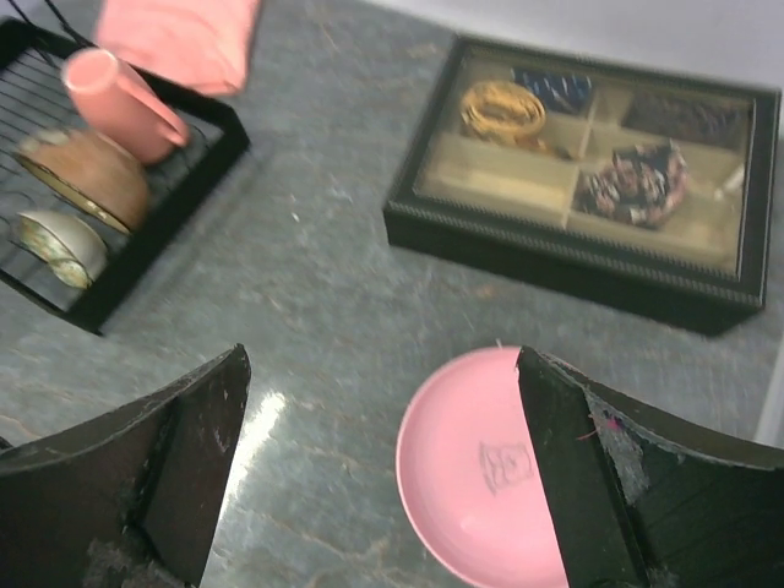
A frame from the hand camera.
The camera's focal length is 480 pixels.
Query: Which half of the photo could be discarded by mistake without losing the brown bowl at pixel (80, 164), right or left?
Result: right
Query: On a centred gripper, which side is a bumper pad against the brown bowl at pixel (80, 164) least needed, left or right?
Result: right
